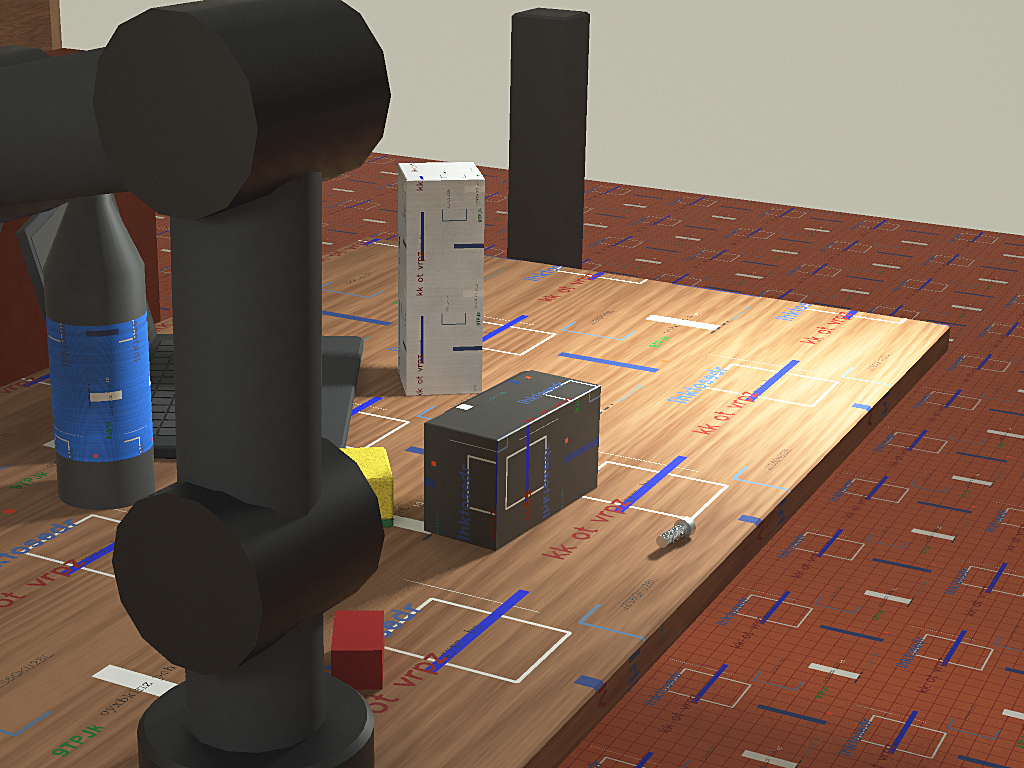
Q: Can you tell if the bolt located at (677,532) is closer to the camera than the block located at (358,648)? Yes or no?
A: no
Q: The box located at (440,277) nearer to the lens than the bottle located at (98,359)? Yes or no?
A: no
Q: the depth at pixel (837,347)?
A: 1.83 m
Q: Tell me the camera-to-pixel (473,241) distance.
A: 1.63 m
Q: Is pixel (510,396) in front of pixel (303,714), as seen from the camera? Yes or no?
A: no
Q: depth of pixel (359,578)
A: 1.02 m
